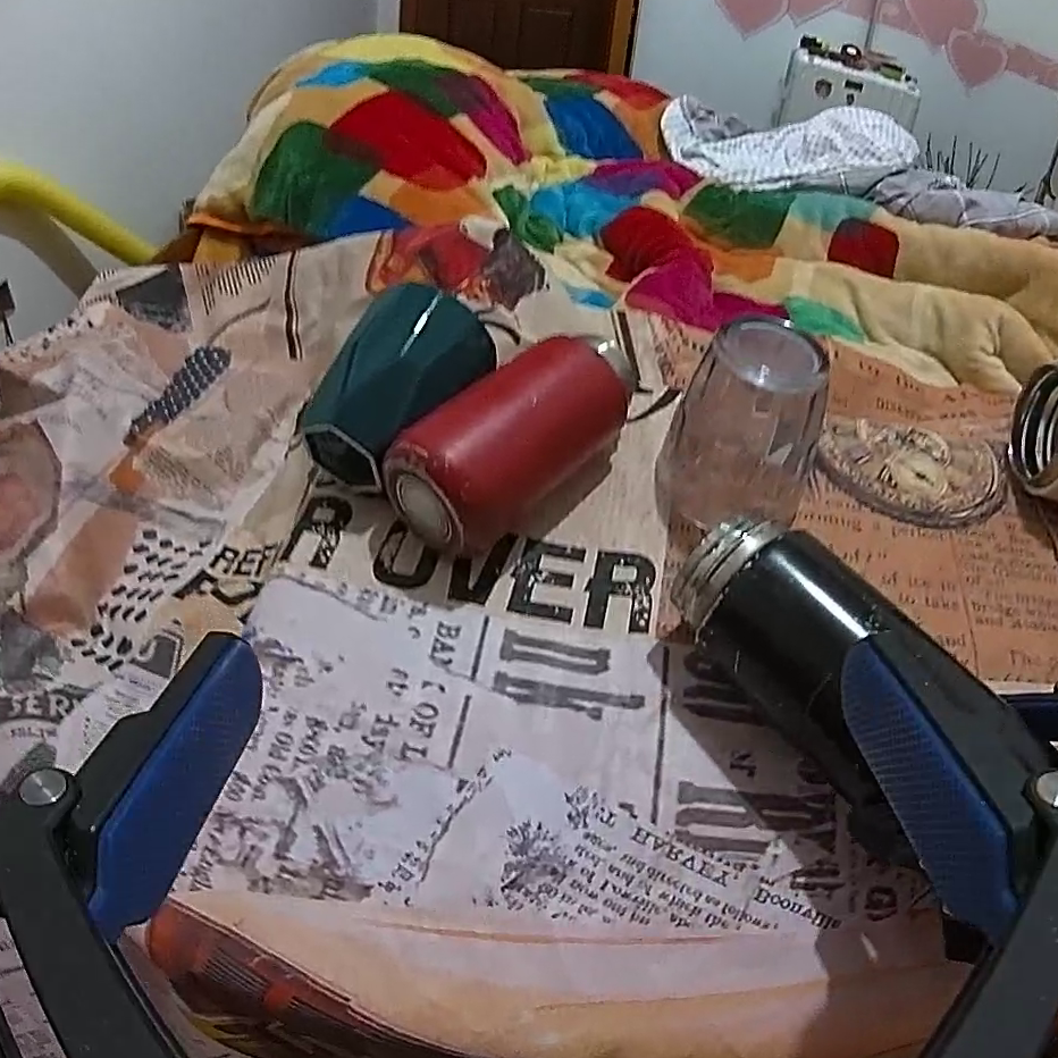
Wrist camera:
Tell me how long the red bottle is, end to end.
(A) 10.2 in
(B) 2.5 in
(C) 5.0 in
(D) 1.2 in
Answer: C
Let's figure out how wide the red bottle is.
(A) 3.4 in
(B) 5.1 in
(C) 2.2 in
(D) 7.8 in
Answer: C
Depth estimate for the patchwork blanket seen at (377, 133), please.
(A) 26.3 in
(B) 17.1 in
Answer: A
